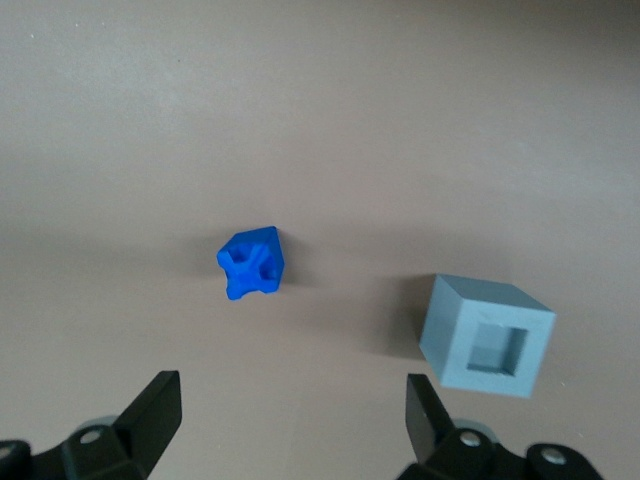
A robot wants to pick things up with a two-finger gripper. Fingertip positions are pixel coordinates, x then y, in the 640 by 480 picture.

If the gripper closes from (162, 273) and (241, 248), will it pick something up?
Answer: No

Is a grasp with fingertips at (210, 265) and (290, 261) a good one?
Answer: Yes

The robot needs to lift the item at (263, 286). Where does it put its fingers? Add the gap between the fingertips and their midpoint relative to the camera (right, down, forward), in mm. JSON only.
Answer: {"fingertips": [[215, 272], [287, 258]], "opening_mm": 67, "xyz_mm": [-67, 22, 352]}

